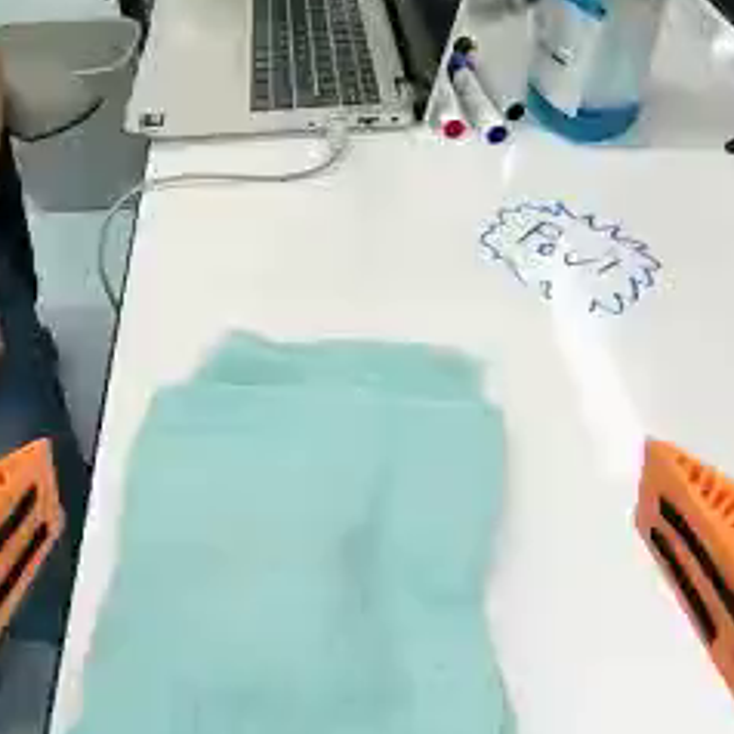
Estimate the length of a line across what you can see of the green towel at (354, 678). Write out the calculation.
True span ≈ 16.2 cm
Endpoints: (104, 604), (512, 725)
Span in the image = √((512 - 104)² + (725 - 604)²) = 426 px
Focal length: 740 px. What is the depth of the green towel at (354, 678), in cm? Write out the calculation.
Distance from the camera = focal length × true span / span in the image = 740 × 16.2 / 426 = 28.1 cm
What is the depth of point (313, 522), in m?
0.32
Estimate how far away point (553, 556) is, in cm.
32.0
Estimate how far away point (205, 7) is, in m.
0.71
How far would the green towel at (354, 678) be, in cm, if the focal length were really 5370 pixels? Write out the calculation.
Distance from the camera = focal length × true span / span in the image = 5370 × 16.2 / 426 = 204.2 cm
